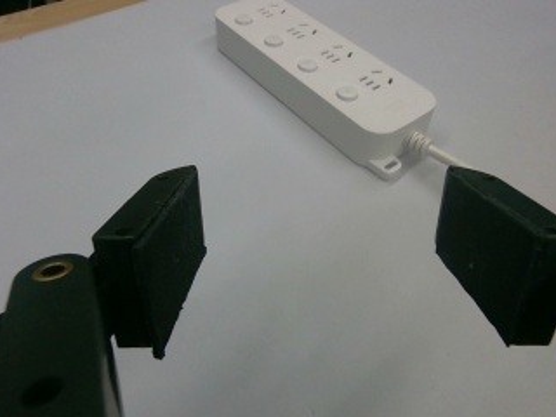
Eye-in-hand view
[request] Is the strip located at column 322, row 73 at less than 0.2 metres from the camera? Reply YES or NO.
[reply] NO
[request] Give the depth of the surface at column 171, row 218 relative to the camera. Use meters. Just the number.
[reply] 0.088
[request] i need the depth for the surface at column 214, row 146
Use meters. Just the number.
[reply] 0.269
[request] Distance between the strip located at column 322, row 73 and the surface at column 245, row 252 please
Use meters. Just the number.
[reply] 0.145
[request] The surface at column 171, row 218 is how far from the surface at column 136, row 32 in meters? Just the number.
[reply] 0.346
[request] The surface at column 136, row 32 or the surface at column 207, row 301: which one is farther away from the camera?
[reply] surface at column 136, row 32
